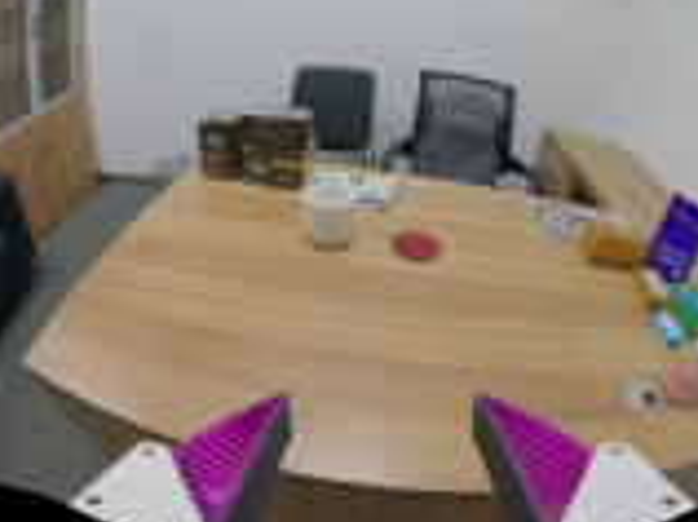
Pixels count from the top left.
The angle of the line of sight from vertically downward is 52 degrees.
